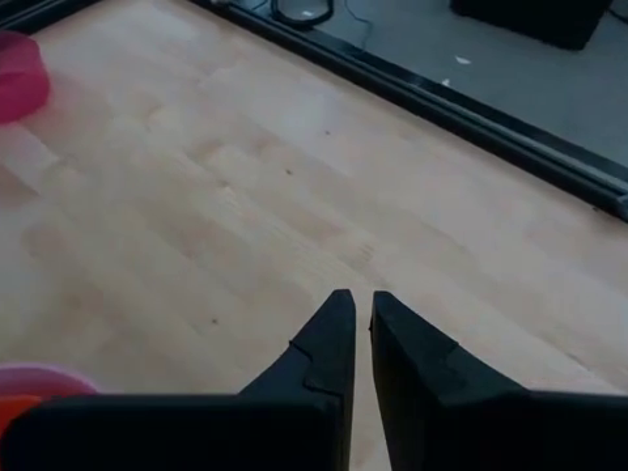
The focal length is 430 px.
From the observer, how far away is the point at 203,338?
1.161 feet

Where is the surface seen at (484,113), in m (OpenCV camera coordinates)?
(0.609, -0.436, 1.509)

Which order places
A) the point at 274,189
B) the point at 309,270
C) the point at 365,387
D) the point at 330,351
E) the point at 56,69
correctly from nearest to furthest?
1. the point at 330,351
2. the point at 365,387
3. the point at 309,270
4. the point at 274,189
5. the point at 56,69

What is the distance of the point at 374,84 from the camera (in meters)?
0.513

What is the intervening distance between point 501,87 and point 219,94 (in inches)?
55.43

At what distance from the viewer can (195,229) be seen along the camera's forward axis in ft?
1.354

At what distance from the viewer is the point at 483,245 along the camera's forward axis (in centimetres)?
40.7

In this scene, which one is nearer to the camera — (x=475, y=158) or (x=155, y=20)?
(x=475, y=158)

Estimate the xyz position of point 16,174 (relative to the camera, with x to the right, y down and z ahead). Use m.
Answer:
(-0.317, -0.065, 0.451)

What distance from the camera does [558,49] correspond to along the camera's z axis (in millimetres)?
1720

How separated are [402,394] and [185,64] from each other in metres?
0.568

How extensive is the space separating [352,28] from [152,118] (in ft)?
4.979

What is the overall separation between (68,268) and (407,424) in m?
0.398

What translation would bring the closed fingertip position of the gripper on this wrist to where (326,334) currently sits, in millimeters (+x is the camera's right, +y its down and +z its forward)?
(-9, 0, -30)

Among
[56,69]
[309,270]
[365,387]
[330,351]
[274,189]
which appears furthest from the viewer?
[56,69]

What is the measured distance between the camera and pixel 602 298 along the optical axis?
1.239ft

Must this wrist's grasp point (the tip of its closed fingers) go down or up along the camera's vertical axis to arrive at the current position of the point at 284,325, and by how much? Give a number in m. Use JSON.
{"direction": "down", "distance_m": 0.057}

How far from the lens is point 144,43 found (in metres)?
0.577

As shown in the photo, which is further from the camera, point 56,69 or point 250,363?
point 56,69

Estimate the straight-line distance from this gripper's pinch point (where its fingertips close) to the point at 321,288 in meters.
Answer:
0.273

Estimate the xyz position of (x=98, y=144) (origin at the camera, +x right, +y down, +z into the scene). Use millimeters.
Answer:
(-240, -101, 474)

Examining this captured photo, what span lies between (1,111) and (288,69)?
1.116 ft

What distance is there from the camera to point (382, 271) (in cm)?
39.0

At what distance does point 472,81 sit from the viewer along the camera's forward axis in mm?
1604

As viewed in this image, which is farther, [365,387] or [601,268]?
[601,268]

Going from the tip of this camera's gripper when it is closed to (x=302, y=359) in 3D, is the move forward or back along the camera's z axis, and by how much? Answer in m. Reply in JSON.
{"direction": "back", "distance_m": 0.040}

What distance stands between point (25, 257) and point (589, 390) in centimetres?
50.4
